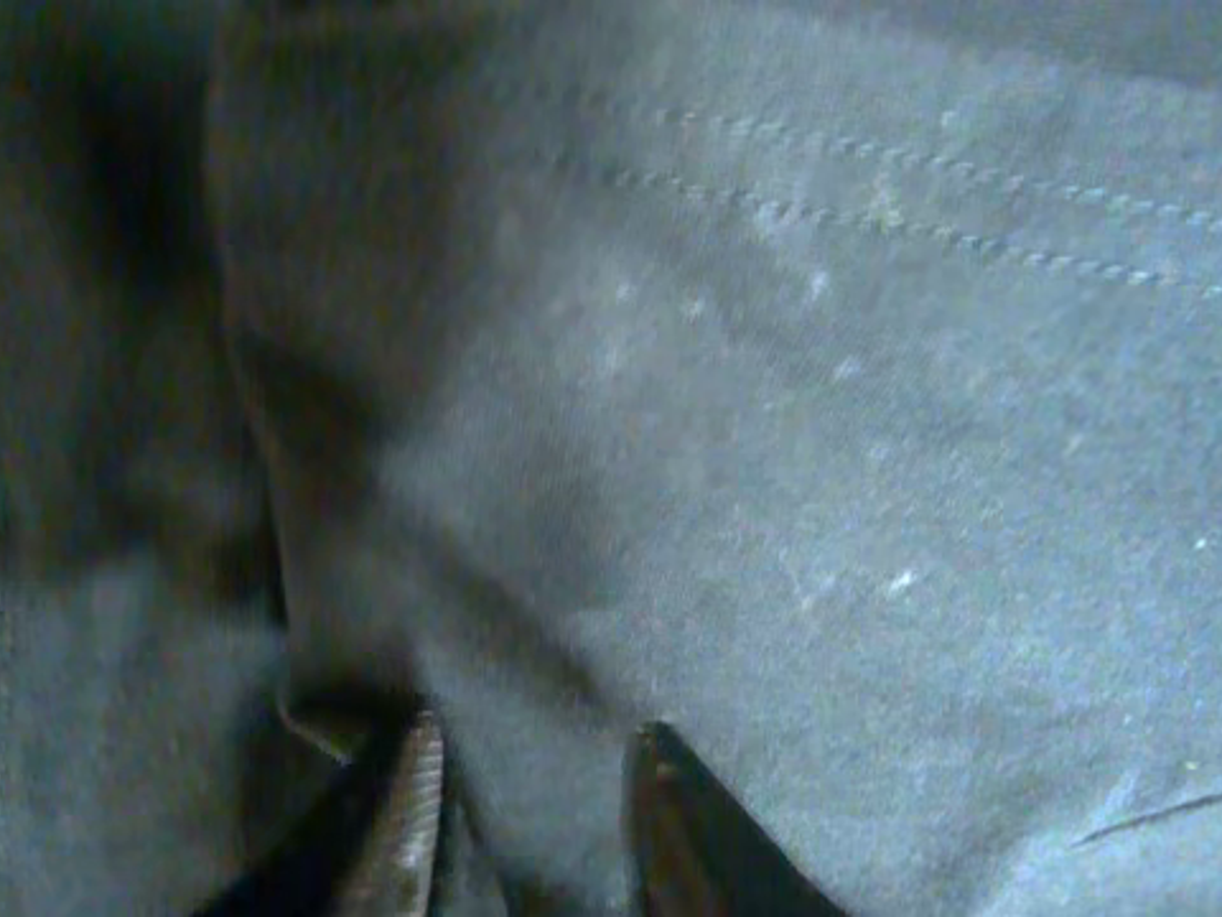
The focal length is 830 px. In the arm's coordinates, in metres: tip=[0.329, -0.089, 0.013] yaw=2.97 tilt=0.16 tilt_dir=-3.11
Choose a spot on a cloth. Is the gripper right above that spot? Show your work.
Cloth: at (701, 360)
Where the gripper would land: (512, 669)
Error right in the picture ≈ 0.022 m
Error up in the picture ≈ 0.041 m
Picture right, in the arm's axes = (cos(yaw), sin(yaw)) = (cos(2.97), sin(2.97)) = (-0.985, 0.171)
Picture up, in the arm's axes = (-sin(yaw), cos(yaw)) = (-0.171, -0.985)
Move = error right × picture right + error up × picture up = 0.022 × (-0.985, 0.171) + 0.041 × (-0.171, -0.985) = (-0.029, -0.037) m
New position = tip + move = (0.329, -0.089) + (-0.029, -0.037) = (0.300, -0.126) m
Distance to move = √((-0.029)² + (-0.037)²) = 0.047 m
Lined up (within 0.02 m)? 0.047 ≥ 0.02, so no
